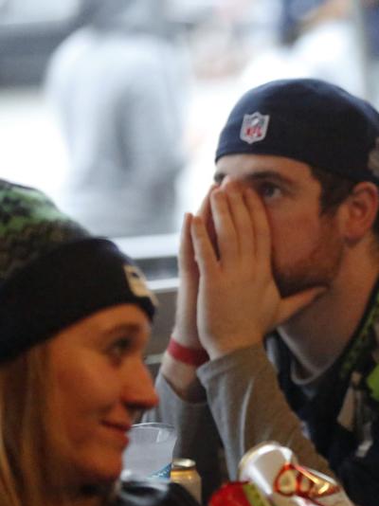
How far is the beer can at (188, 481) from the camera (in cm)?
638.0
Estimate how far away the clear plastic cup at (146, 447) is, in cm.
651.2
